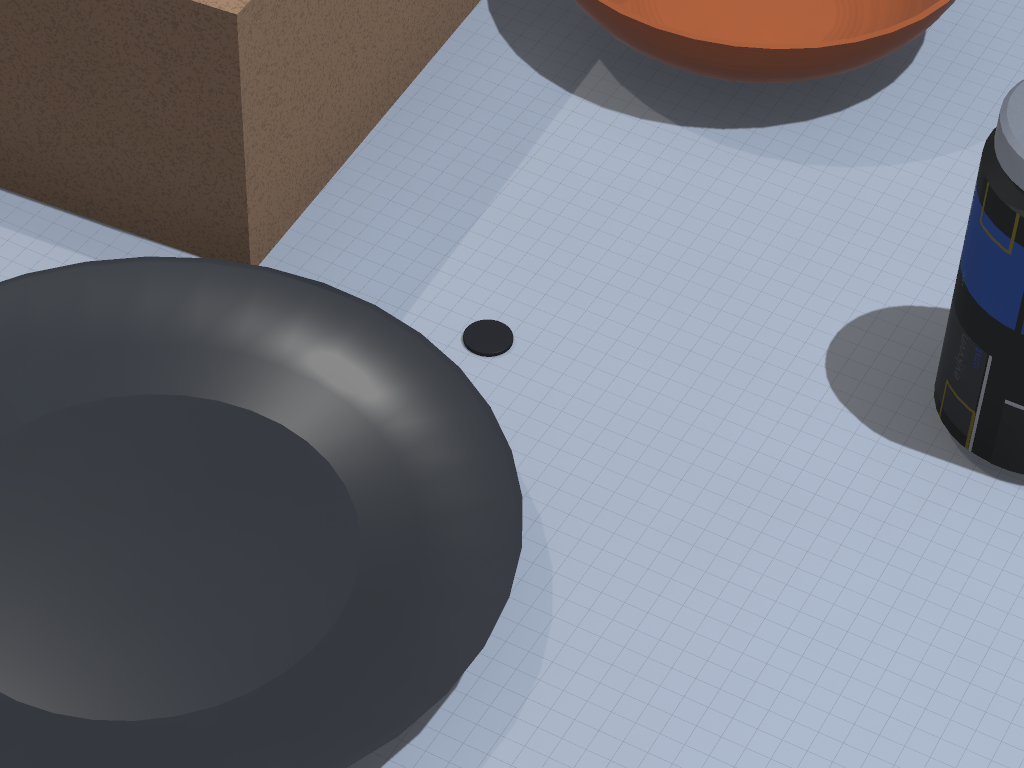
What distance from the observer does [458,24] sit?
42.21 inches

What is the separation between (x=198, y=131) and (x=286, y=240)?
69mm

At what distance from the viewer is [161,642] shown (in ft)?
2.685

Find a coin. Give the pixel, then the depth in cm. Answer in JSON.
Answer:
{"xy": [488, 338], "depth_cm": 93.0}

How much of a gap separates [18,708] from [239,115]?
233 millimetres

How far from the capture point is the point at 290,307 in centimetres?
91.5

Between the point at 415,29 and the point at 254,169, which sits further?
the point at 415,29

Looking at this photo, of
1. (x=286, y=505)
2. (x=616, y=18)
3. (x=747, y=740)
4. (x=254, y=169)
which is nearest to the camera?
(x=747, y=740)

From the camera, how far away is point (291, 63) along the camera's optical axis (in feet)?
3.041

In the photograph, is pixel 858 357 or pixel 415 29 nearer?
pixel 858 357

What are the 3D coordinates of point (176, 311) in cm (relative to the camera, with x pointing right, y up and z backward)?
(-12.2, 2.6, -91.7)

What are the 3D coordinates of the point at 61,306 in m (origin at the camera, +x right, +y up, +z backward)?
(-0.163, 0.028, -0.914)

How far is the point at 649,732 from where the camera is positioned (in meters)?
0.803

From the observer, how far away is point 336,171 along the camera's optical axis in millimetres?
1000

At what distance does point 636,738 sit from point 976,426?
0.578 feet

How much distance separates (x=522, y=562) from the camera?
854 mm

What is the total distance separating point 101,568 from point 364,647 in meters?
0.096

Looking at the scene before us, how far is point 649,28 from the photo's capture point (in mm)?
995
